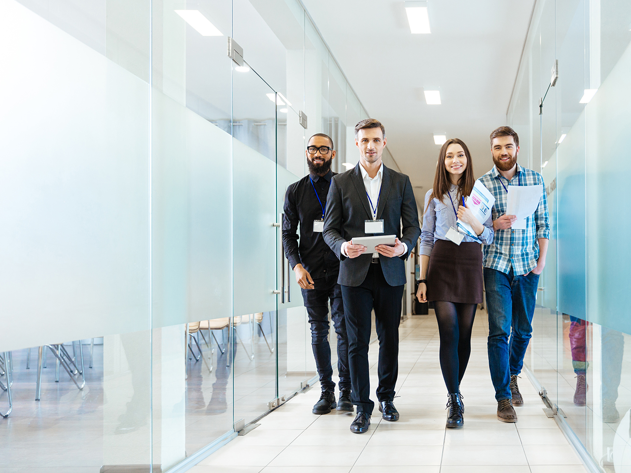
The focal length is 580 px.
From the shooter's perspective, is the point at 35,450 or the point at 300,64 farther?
the point at 300,64

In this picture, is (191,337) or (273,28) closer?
(191,337)

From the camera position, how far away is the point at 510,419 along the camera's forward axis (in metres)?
3.14

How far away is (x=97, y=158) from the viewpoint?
1918mm

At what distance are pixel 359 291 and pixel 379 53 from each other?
14.0ft

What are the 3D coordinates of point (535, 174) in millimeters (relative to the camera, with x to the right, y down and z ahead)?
(1250, -352, 3302)

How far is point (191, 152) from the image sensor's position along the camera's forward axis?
267cm

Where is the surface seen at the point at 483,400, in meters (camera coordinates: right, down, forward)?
(1.10, 1.07, 3.80)

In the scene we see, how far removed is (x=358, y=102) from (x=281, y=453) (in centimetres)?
654

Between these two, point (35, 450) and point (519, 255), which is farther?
point (519, 255)

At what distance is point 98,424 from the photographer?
1.83m

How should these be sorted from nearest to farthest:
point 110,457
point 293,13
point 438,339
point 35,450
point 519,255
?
1. point 35,450
2. point 110,457
3. point 519,255
4. point 293,13
5. point 438,339

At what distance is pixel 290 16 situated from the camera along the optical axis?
495 centimetres

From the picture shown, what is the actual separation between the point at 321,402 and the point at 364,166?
1.44m

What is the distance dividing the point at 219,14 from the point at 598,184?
203 cm

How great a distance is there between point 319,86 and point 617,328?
4.51 metres

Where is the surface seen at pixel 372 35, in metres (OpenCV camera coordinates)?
(0.59, -2.10, 6.07)

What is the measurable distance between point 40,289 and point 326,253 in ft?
6.96

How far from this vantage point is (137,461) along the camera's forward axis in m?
2.11

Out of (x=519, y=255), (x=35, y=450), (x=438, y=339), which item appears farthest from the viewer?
(x=438, y=339)

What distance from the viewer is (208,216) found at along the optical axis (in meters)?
2.82

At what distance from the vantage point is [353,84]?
7.81 meters

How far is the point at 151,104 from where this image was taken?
2.29 meters
